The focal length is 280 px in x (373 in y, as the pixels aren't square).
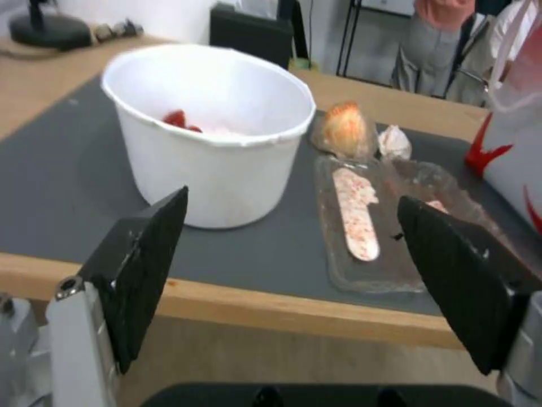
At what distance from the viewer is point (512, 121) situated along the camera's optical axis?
0.40 m

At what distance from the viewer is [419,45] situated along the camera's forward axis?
73.83 inches

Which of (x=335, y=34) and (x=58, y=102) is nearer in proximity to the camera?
(x=58, y=102)

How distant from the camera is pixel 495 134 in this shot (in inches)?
17.29

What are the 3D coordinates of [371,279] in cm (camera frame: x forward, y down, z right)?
(28.0, 5.8, 10.3)

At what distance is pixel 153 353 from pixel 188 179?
0.96 meters

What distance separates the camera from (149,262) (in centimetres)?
9.2

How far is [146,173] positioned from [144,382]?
2.932 feet

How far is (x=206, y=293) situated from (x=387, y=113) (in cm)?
57.5

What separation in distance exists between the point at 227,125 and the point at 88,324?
0.36m

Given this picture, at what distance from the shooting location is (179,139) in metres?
0.23

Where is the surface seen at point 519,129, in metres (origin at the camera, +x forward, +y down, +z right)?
(0.388, -0.078, 0.353)

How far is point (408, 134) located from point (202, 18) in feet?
1.91

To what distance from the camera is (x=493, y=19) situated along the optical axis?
1847 millimetres

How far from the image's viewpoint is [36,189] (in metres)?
0.29

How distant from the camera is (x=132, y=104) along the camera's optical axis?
31.3cm

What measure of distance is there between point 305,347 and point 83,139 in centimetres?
100.3

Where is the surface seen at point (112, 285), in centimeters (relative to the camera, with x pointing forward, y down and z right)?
(7.4, 1.7, -4.3)

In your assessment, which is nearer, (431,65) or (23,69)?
(23,69)

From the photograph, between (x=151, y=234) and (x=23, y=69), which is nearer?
(x=151, y=234)

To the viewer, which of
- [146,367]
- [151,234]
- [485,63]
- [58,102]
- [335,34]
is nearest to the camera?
[151,234]

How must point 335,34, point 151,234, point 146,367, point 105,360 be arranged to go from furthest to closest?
1. point 335,34
2. point 146,367
3. point 151,234
4. point 105,360

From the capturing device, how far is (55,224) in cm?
26.2
